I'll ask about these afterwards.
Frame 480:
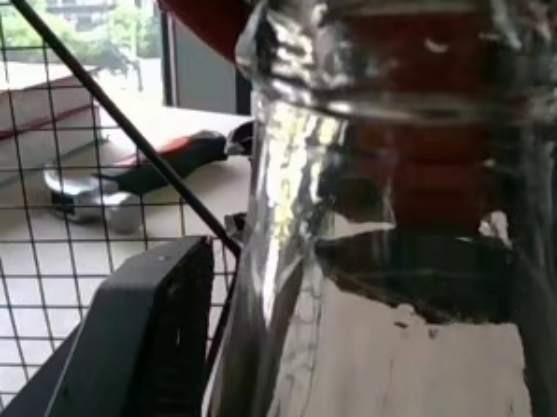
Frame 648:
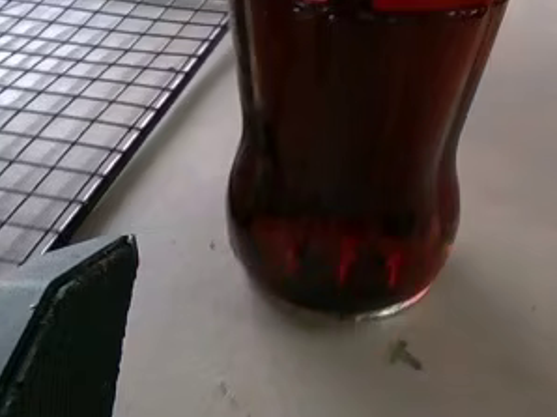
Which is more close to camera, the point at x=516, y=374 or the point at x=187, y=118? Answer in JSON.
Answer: {"answer": "point at x=516, y=374"}
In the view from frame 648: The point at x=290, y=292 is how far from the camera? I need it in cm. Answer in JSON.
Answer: {"answer_cm": 17.7}
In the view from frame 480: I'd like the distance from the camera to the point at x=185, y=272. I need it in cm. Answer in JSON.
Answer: {"answer_cm": 8.5}
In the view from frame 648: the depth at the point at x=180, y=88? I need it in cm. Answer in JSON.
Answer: {"answer_cm": 25.2}
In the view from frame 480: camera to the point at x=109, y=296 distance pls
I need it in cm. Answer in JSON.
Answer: {"answer_cm": 7.9}
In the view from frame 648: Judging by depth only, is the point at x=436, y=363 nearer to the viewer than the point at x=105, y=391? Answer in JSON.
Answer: {"answer": false}
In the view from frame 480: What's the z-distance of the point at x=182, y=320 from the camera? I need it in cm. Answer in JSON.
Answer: {"answer_cm": 7.8}
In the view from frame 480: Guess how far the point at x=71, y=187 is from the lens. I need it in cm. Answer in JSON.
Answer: {"answer_cm": 44.3}
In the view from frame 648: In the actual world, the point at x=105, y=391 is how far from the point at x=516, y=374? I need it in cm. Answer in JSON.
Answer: {"answer_cm": 10.6}
